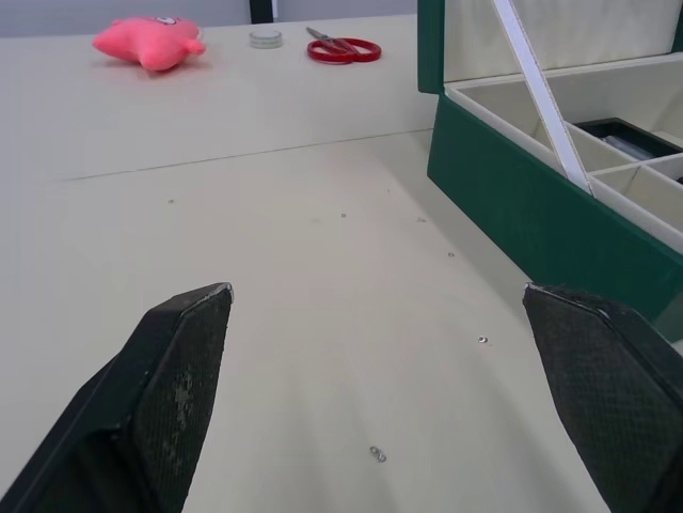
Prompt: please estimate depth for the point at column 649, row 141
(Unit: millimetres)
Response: 299 mm.

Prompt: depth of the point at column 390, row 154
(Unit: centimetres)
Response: 32.7 cm.

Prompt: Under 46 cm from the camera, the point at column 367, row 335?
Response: Yep.

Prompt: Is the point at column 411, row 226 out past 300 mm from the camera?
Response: Nope.

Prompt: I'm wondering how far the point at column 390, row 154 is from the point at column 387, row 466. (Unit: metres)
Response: 0.236 m.

